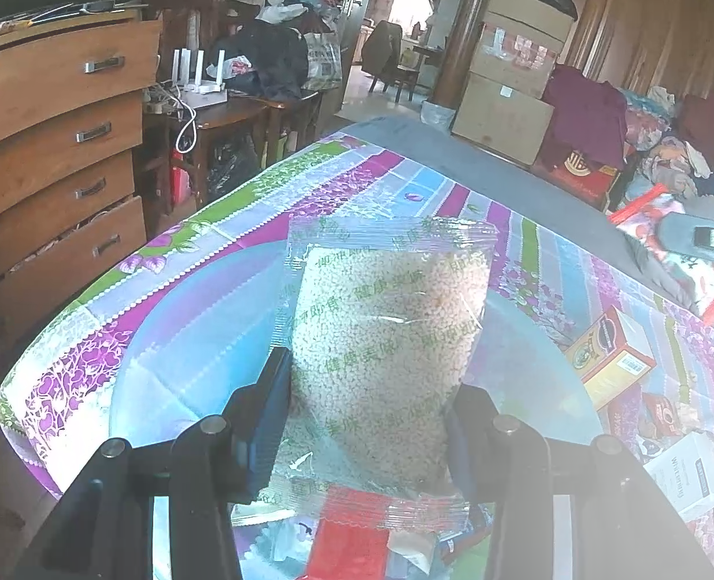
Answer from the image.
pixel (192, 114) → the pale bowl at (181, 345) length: 99 centimetres
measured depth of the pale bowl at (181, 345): 33 centimetres
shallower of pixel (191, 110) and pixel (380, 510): pixel (380, 510)
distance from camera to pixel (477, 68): 140 centimetres
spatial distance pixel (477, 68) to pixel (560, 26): 51 centimetres
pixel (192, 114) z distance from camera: 99 centimetres
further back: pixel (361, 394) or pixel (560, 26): pixel (560, 26)
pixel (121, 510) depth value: 5 centimetres
